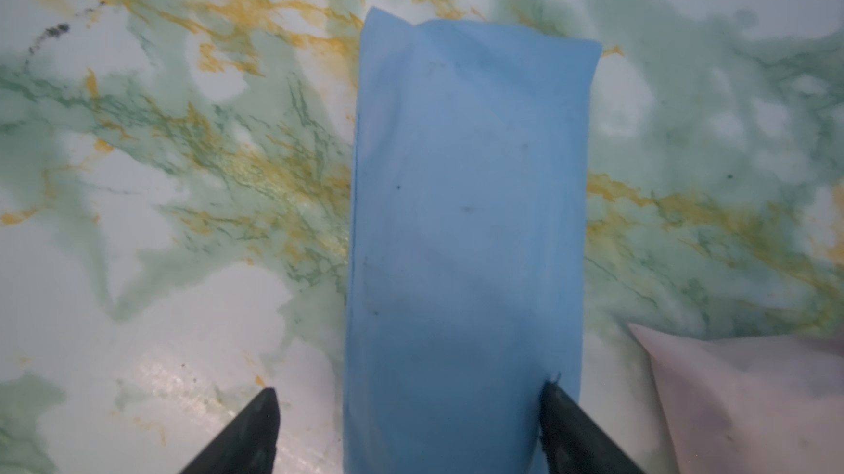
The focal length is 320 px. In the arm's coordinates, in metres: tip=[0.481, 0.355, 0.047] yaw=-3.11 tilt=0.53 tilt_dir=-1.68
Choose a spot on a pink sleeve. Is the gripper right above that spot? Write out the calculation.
Pink sleeve: at (746, 399)
Spot straight below the gripper: (395, 370)
Offset right in the picture: about 0.103 m
Offset up in the picture: about 0.002 m
Picture right, in the arm's axes = (cos(yaw), sin(yaw)) = (cos(-3.11), sin(-3.11)) = (-1.000, -0.032)
Picture up, in the arm's axes = (-sin(yaw), cos(yaw)) = (0.032, -1.000)
Move = offset right * picture right + offset up * picture up = 0.103 * (-1.000, -0.032) + 0.002 * (0.032, -1.000) = (-0.103, -0.005) m
New position = tip + move = (0.481, 0.355) + (-0.103, -0.005) = (0.378, 0.350) m
Distance to move = sqrt((-0.103)^2 + (-0.005)^2) = 0.103 m
Lined up (within 0.02 m)? 0.103 >= 0.02, so no
